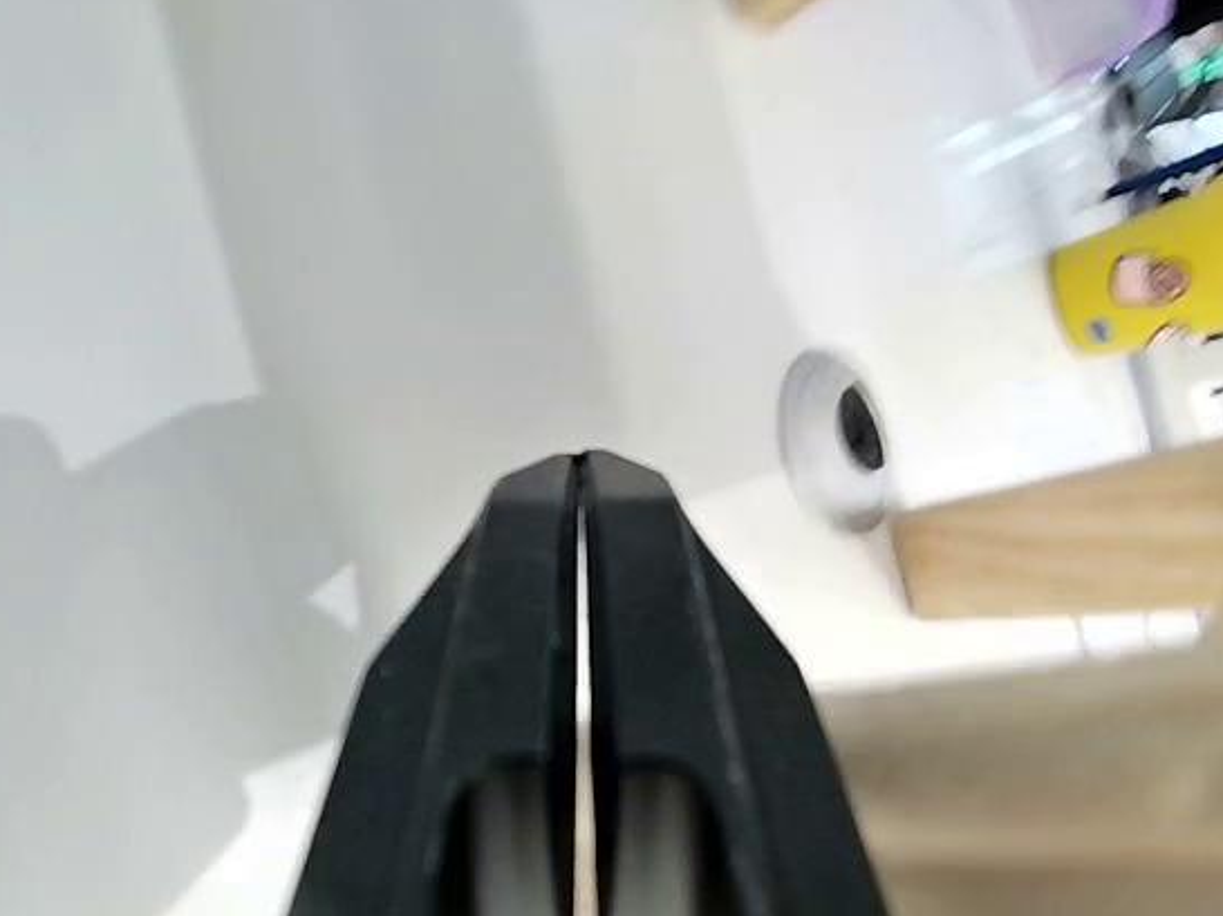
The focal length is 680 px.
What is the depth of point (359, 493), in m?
0.122
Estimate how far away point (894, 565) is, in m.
0.225
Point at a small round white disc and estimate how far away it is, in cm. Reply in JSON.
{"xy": [827, 437], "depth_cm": 21.5}
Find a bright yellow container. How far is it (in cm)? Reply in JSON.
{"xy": [1199, 247], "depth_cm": 33.6}
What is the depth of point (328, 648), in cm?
11.3
